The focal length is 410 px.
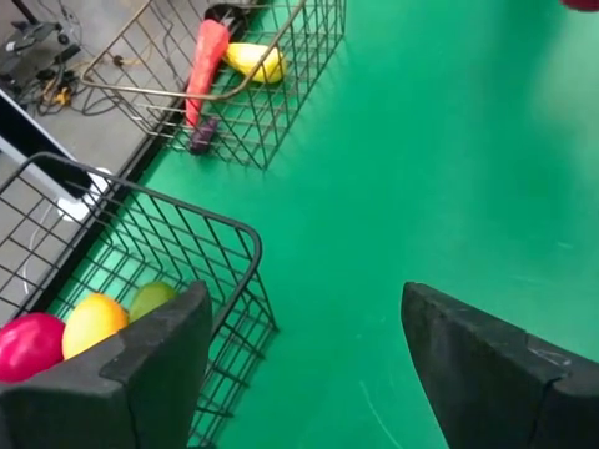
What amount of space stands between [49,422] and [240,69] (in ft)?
1.736

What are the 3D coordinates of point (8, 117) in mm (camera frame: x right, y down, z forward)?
(-1058, -388, 1389)

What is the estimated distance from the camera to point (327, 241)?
0.373 meters

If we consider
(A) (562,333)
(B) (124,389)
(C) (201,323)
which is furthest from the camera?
(A) (562,333)

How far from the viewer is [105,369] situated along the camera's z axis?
0.195ft

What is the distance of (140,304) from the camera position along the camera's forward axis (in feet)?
1.097

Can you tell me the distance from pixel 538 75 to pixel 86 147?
82.56 inches

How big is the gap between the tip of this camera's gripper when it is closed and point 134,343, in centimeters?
5.2

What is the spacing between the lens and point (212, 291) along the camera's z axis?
1.231 feet

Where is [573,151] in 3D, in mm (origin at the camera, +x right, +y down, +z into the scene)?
(232, -62, 359)

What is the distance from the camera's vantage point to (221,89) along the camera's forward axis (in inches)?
21.22

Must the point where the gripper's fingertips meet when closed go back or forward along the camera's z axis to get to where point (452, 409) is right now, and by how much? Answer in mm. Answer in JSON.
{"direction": "back", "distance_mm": 26}

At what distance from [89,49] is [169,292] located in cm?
284.1

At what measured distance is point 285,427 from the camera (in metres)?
0.292

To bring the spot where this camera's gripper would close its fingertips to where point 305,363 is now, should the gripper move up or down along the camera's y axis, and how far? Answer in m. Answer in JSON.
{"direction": "down", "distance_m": 0.088}

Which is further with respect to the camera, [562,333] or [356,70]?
[356,70]

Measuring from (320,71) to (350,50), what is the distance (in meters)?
0.048

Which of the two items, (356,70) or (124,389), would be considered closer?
(124,389)

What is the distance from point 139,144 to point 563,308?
0.472m

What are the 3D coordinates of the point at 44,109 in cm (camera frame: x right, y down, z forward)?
(-154.8, -70.1, 233.9)

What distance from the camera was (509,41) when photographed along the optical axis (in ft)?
1.469

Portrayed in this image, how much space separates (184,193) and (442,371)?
40.8cm

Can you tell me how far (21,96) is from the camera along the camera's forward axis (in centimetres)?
250.9

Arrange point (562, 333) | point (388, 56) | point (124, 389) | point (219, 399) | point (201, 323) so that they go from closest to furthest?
1. point (124, 389)
2. point (201, 323)
3. point (562, 333)
4. point (219, 399)
5. point (388, 56)

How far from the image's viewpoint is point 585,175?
34.4 centimetres

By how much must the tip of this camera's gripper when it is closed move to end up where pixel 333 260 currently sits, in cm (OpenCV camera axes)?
(2.7, 1.1, 25.1)

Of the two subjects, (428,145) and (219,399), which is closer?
(219,399)
